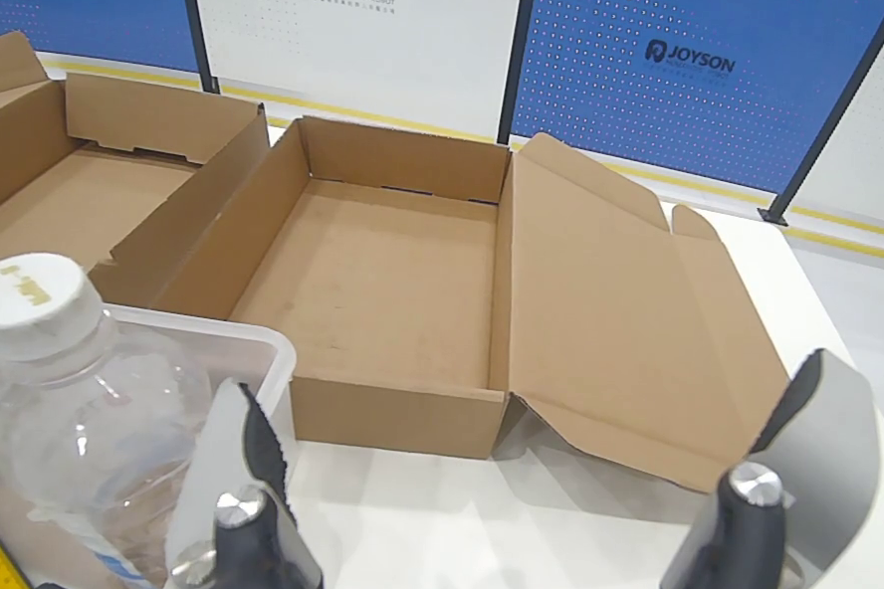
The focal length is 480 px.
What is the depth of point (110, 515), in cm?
16.0
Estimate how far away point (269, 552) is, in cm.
7.1
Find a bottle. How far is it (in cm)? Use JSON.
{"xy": [99, 408], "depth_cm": 14.1}
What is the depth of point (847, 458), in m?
0.08
